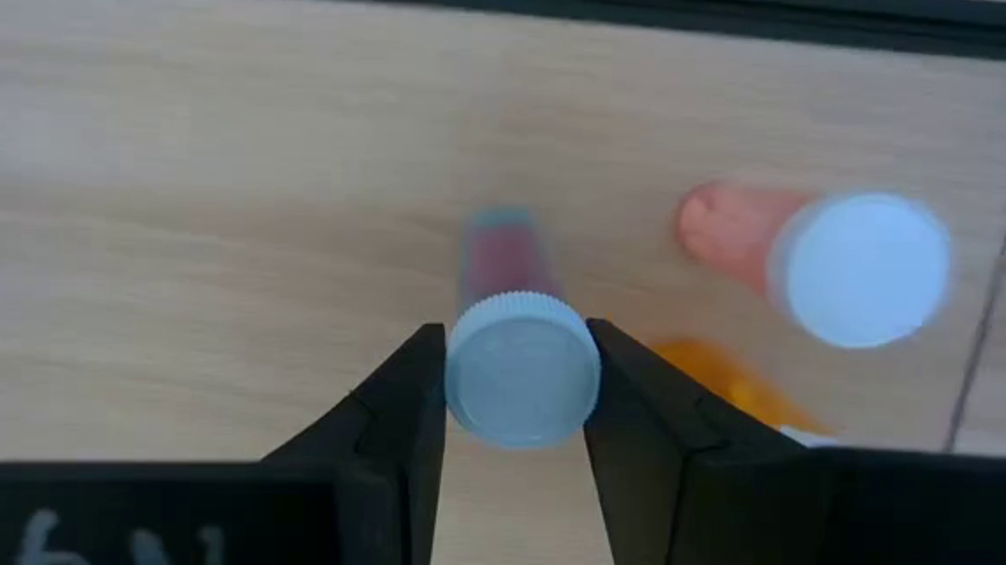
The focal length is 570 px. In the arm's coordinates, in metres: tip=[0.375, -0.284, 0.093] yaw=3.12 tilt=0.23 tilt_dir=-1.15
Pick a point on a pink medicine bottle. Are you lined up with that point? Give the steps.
Pink medicine bottle: pixel (519, 368)
Where the gripper would land: (493, 347)
Gap right in the image ≈ 0.004 m
Gap up in the image ≈ 0.004 m
Image right, in the arm's axes = (cos(yaw), sin(yaw)) = (cos(3.12), sin(3.12)) = (-1.000, 0.022)
Image up, in the arm's axes = (-sin(yaw), cos(yaw)) = (-0.022, -1.000)
Move = gap right × image right + gap up × image up = 0.004 × (-1.000, 0.022) + 0.004 × (-0.022, -1.000) = (-0.004, -0.004) m
New position = tip + move = (0.375, -0.284) + (-0.004, -0.004) = (0.371, -0.288) m
Distance to move = √((-0.004)² + (-0.004)²) = 0.006 m
Lined up (within 0.02 m)? 0.006 < 0.02, so yes
